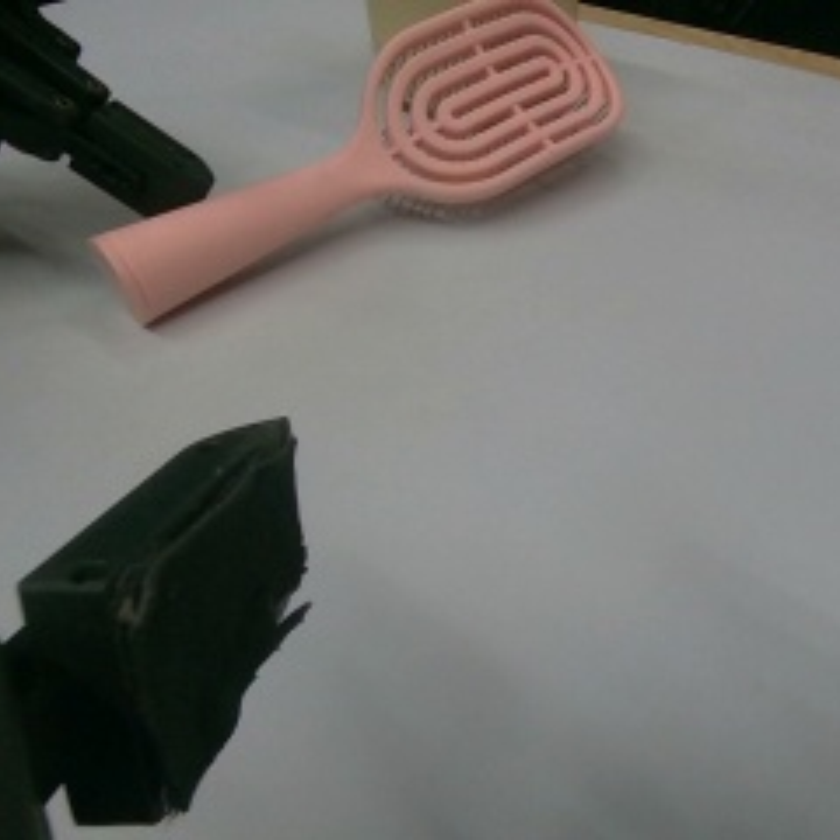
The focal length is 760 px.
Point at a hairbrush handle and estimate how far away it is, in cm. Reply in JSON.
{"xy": [180, 253], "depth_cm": 24.5}
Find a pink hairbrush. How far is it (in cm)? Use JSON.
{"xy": [491, 89], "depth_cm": 29.8}
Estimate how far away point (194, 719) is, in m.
0.069
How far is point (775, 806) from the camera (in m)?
0.142
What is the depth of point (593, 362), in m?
0.239
